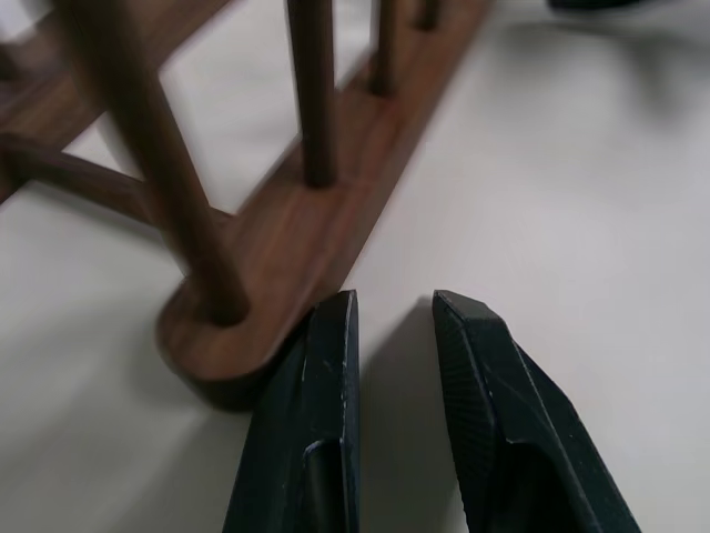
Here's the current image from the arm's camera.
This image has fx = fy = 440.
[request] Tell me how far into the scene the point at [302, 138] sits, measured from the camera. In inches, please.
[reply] Around 3.7 inches.
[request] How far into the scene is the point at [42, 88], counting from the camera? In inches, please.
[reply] Around 5.4 inches.
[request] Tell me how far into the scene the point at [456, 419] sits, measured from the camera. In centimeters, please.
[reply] Around 7.6 centimeters.
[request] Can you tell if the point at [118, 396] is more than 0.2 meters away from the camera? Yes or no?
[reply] No.
